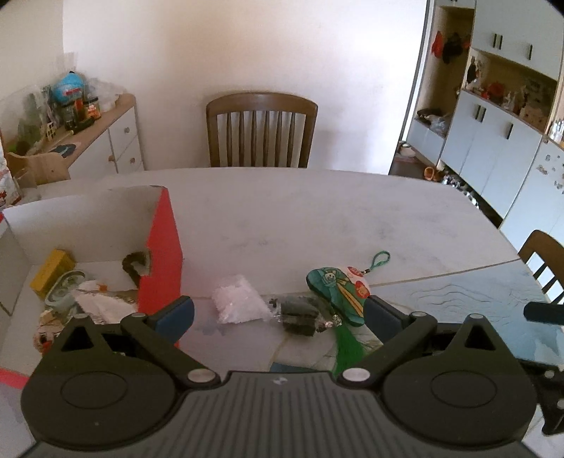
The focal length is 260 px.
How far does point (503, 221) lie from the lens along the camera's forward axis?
1542mm

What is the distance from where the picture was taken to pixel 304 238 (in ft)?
1.234

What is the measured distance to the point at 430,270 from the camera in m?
0.346

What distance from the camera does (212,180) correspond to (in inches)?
18.54

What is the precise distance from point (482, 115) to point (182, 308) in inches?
99.04

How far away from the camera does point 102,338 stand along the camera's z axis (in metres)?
0.069

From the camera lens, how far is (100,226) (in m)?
0.271

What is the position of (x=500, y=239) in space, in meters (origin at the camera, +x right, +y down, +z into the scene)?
(0.478, 0.011, 0.421)

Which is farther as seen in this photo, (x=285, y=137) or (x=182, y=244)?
(x=285, y=137)

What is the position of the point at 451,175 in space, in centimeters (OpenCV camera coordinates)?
(167.6, -57.4, 212.2)

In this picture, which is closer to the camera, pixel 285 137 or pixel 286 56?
pixel 286 56

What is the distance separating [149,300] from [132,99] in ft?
3.462

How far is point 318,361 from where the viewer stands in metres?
0.241

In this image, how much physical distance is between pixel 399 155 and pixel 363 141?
160.7 cm

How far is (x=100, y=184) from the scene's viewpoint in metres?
0.445

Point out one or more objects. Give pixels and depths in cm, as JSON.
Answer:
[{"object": "painted green ornament", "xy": [335, 296], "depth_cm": 26.5}, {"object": "yellow block", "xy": [53, 267], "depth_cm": 24.6}, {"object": "wooden chair", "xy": [262, 102], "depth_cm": 94.7}, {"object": "round tin", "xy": [67, 285], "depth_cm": 23.9}, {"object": "red box", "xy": [163, 246], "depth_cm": 23.7}, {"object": "dark strap", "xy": [135, 264], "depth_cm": 29.6}]

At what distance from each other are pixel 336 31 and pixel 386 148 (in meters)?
0.668

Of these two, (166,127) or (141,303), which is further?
(166,127)
